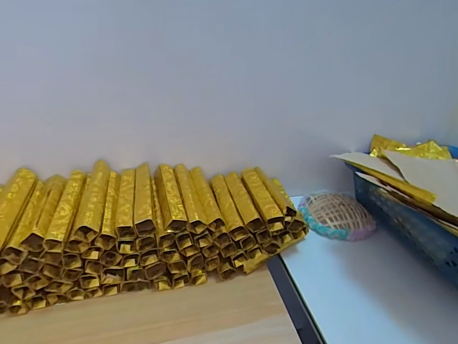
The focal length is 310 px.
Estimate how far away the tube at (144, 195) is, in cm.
42.1
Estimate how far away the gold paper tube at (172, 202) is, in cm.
43.2
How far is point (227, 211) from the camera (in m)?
0.454
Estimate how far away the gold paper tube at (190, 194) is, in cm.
44.4
